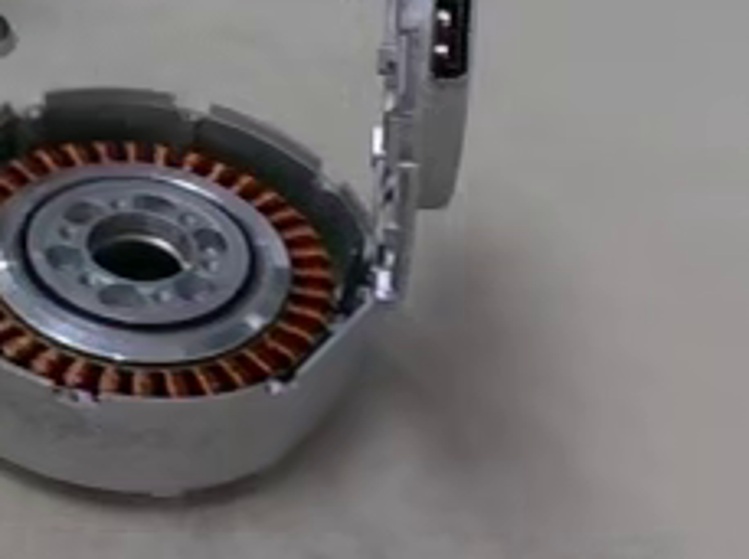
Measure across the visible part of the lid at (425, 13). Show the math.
True size: about 1.1 cm
Endpoints: (388, 12), (473, 15)
Apparent size = sqrt((473 - 388)^2 + (15 - 12)^2) = 85 px
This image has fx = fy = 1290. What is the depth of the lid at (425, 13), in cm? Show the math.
Distance from the camera = focal length * true size / apparent size = 1290 * 1.1 / 85 = 16.7 cm
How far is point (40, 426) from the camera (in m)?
0.21
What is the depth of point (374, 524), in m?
0.22
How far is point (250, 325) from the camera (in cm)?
22.0
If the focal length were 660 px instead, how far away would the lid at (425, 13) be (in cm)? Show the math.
Distance from the camera = focal length * true size / apparent size = 660 * 1.1 / 85 = 8.5 cm
